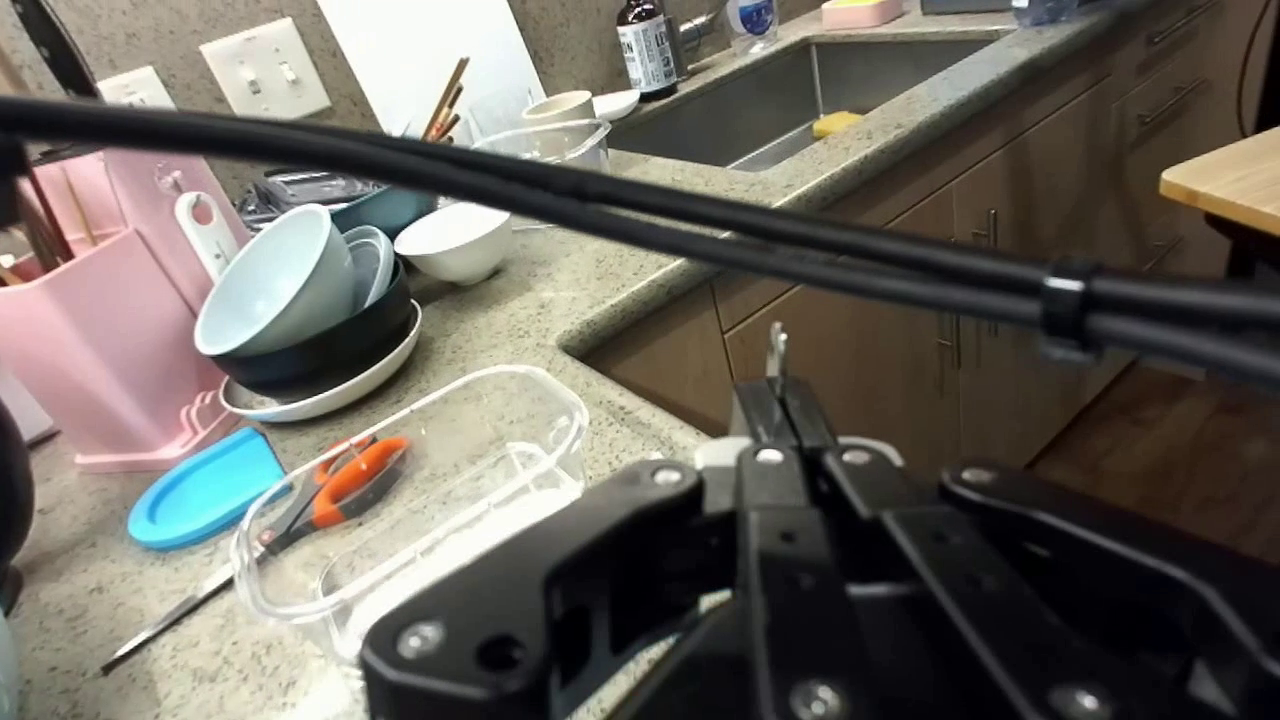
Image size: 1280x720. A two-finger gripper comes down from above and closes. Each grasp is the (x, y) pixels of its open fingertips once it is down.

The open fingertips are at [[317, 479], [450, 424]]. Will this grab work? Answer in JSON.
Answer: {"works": false, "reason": "finger_hits_object"}

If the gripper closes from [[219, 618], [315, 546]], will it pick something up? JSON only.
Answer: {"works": true}

